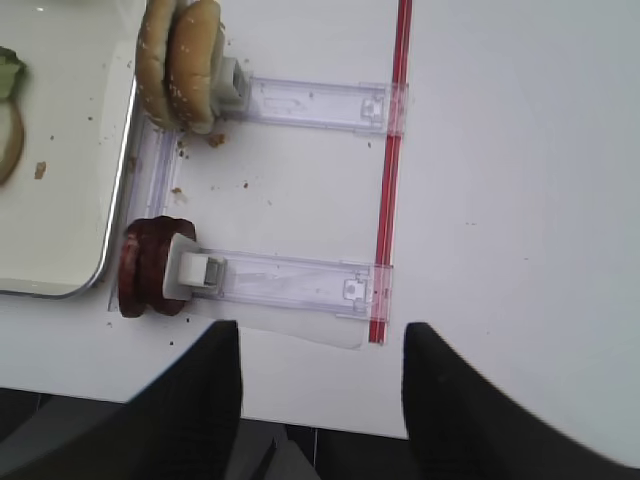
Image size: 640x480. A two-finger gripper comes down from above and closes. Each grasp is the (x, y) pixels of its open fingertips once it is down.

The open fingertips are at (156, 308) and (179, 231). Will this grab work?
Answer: No

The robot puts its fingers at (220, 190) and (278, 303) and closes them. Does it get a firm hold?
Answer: No

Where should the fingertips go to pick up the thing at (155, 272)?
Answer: [[151, 332], [184, 209]]

